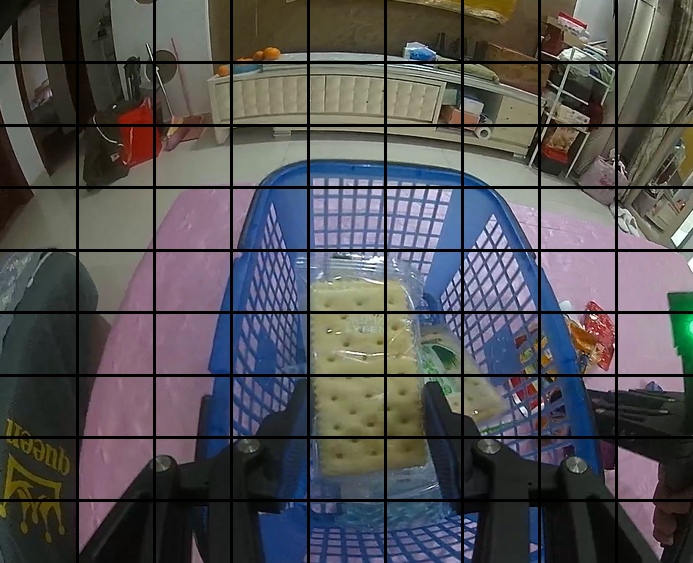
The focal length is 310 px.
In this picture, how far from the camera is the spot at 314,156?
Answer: Around 131.1 centimeters.
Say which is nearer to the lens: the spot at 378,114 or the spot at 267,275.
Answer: The spot at 267,275 sits closer.
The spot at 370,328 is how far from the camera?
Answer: About 11.6 centimeters from the camera.
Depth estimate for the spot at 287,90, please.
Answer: Looks like 122.4 centimeters.
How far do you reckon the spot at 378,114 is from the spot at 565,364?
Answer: My estimate is 150.9 centimeters.
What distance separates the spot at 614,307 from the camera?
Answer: Its depth is about 30.7 centimeters.
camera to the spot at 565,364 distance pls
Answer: That's 12.2 centimeters.
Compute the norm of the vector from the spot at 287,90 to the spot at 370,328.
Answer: Roughly 147.9 centimeters.
